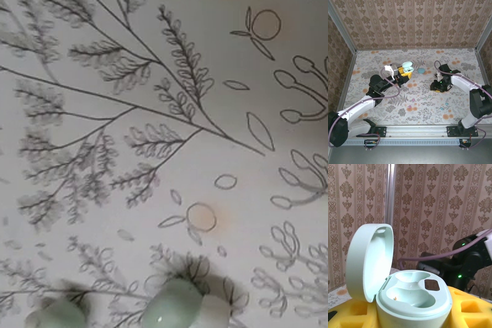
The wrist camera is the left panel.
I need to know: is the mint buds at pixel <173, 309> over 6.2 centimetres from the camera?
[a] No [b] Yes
b
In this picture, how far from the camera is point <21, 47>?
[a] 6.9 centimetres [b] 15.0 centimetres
b
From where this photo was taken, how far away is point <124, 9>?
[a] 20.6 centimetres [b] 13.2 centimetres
b
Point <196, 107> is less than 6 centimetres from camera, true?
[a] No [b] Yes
a
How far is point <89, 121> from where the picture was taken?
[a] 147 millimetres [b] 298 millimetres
a
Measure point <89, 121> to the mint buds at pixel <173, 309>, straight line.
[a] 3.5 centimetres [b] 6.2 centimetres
b
